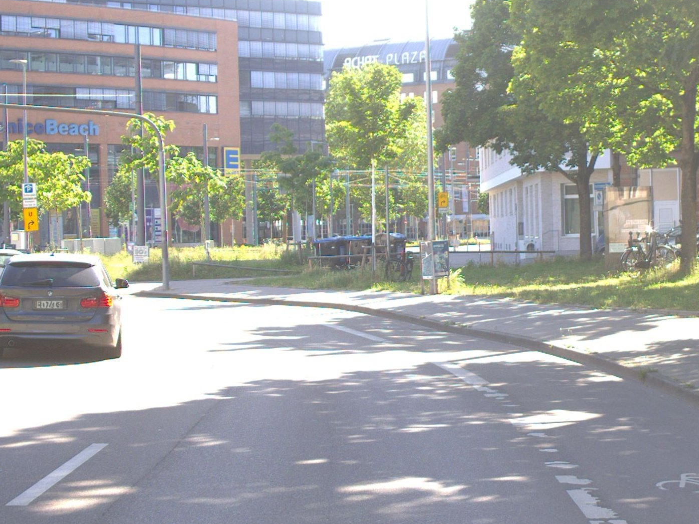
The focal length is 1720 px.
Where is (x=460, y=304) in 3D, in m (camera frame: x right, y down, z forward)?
(2.25, 0.84, 34.77)

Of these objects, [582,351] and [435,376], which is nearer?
[435,376]

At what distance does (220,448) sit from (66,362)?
905 centimetres

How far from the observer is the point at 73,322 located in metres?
21.7

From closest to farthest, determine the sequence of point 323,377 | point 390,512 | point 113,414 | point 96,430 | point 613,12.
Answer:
point 390,512 → point 96,430 → point 113,414 → point 323,377 → point 613,12

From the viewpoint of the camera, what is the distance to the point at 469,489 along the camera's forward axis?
10388 millimetres

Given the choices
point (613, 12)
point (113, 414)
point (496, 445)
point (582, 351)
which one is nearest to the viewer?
point (496, 445)

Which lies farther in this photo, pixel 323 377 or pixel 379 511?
pixel 323 377

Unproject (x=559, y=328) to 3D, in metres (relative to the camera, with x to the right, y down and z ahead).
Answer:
(3.20, 1.01, 26.19)

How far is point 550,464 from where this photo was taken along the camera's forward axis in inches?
454

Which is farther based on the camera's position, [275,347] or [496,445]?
[275,347]

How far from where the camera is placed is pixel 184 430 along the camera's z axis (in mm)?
13622

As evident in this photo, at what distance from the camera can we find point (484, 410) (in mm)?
15400

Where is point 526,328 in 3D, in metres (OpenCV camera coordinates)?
(2.78, 1.04, 27.00)

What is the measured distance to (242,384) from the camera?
18.1 meters

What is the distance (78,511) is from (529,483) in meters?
2.82

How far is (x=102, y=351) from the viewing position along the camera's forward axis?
23.5 meters

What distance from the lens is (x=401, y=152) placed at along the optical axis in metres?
48.9

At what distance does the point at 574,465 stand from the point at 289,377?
7.69 metres

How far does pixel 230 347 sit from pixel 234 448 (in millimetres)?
12331

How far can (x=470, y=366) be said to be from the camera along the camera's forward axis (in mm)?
20493

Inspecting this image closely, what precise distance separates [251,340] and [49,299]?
16.8 feet

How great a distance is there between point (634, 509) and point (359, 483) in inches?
72.5
